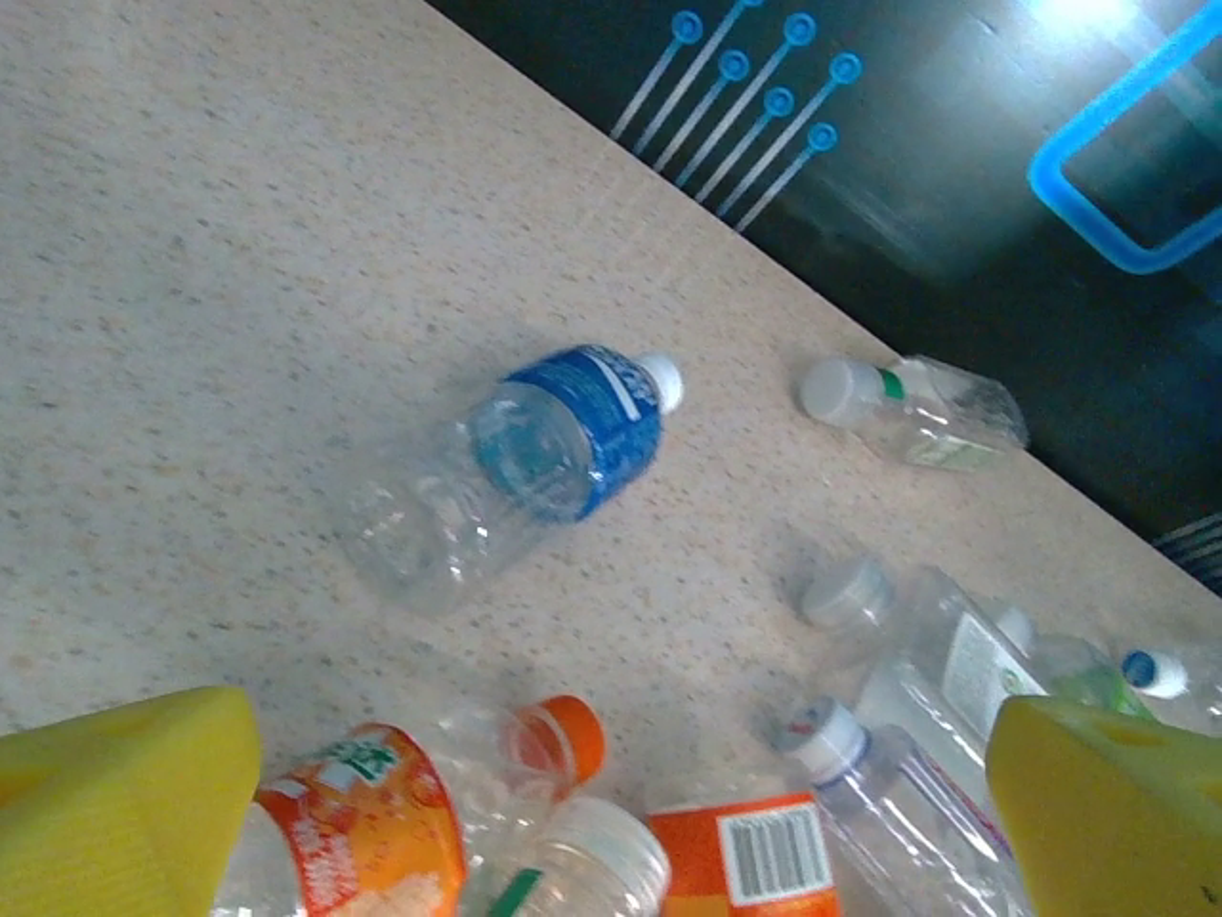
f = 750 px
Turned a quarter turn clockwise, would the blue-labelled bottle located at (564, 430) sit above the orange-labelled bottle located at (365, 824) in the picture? no
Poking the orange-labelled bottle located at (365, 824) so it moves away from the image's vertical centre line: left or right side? right
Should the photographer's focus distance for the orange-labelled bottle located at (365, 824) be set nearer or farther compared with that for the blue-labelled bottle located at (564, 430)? nearer
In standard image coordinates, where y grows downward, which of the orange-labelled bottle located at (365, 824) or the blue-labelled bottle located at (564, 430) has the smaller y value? the blue-labelled bottle
